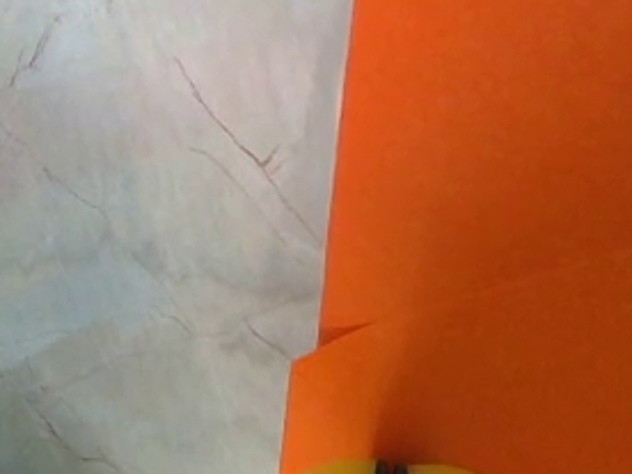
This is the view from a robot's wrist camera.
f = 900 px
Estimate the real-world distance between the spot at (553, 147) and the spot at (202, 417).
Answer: Approx. 0.075 m.
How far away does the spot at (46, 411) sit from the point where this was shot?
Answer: Approx. 0.168 m.
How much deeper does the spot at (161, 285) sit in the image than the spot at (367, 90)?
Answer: Approx. 0.043 m.
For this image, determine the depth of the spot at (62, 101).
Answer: Approx. 0.123 m.
